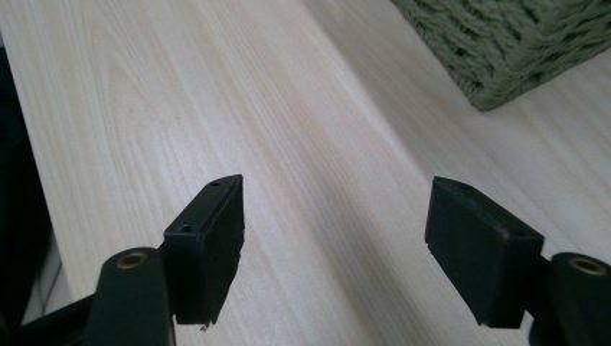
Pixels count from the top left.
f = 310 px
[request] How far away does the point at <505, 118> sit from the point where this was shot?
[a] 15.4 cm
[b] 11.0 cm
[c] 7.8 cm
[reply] [a] 15.4 cm
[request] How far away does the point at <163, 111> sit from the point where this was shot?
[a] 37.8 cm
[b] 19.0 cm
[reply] [b] 19.0 cm
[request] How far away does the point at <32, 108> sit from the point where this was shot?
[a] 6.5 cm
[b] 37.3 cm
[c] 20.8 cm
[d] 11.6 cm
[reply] [c] 20.8 cm
